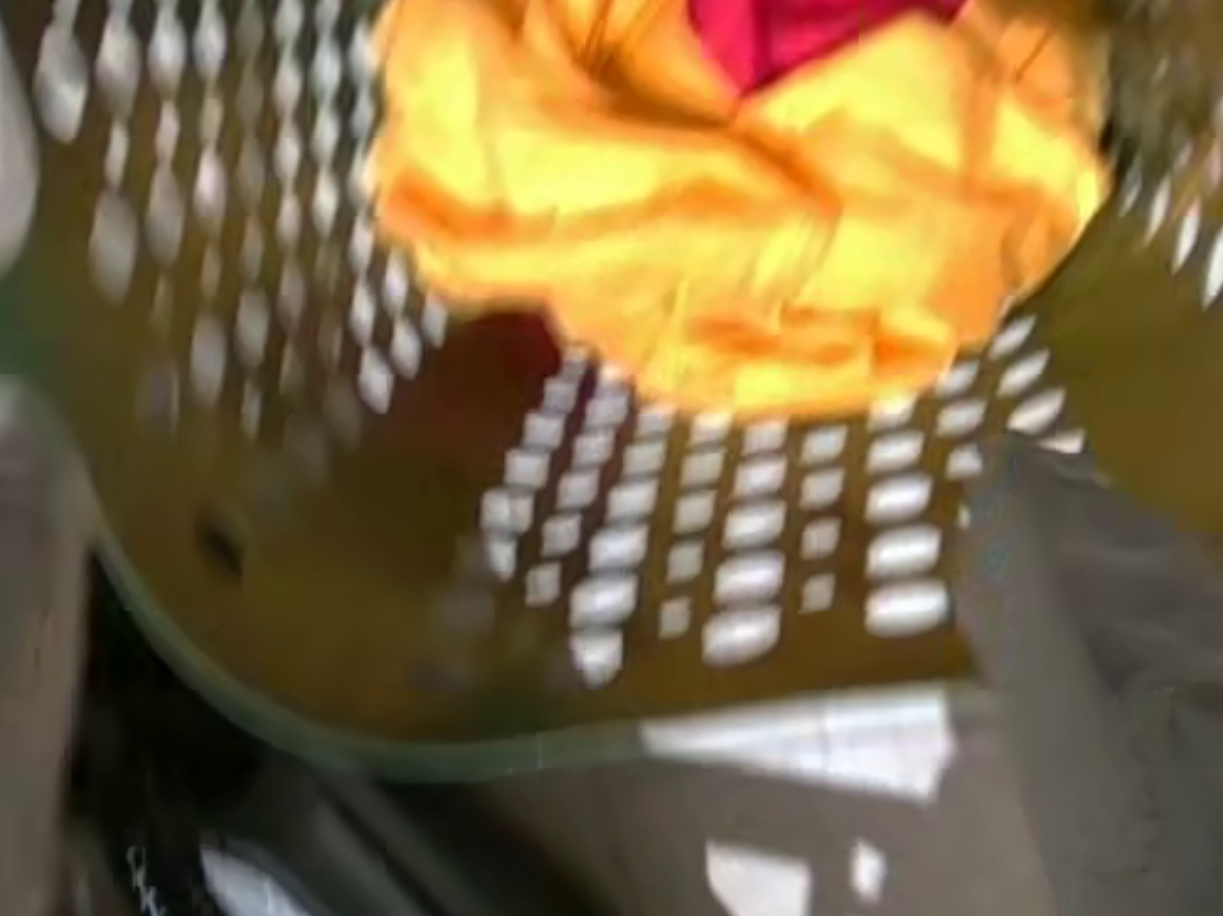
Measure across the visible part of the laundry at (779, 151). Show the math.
Physical size ≈ 22.0 cm
Opposite edges: (372, 198), (1103, 114)
Size in the image = sqrt((1103 - 372)^2 + (198 - 114)^2) = 736 px
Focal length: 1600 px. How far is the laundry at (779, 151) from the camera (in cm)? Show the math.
Depth = focal length * physical size / size in the image = 1600 * 22.0 / 736 = 47.8 cm
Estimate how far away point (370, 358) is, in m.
0.53
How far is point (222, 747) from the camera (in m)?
0.54
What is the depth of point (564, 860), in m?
0.77
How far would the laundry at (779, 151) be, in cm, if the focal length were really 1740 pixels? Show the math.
Depth = focal length * physical size / size in the image = 1740 * 22.0 / 736 = 52.0 cm
